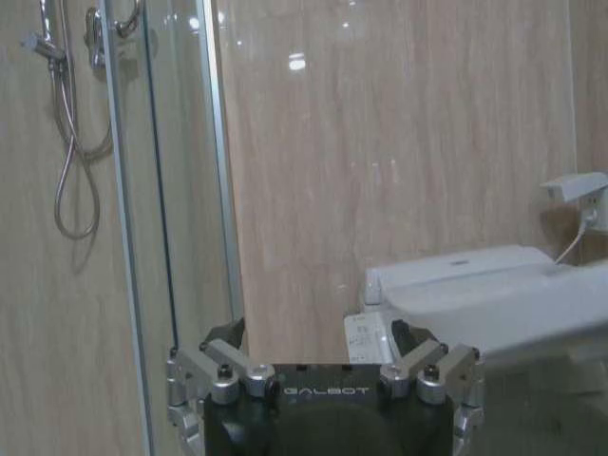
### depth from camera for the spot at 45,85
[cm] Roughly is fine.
The camera is 101 cm from the spot at 45,85.

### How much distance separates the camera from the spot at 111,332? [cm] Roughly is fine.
Maybe 99 cm.

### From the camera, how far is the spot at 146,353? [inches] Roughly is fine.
Its depth is about 20 in.

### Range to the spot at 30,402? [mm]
Roughly 989 mm.

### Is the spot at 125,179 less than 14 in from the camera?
no

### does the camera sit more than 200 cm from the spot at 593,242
no

